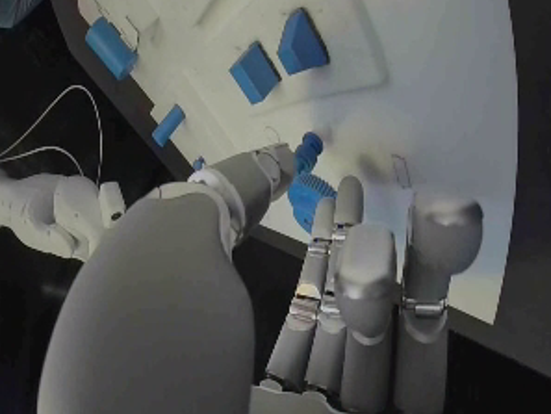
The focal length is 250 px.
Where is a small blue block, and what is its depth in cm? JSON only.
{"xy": [303, 47], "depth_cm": 9.0}
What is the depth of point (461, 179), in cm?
9.6
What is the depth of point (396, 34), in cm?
7.4
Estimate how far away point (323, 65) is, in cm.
10.2
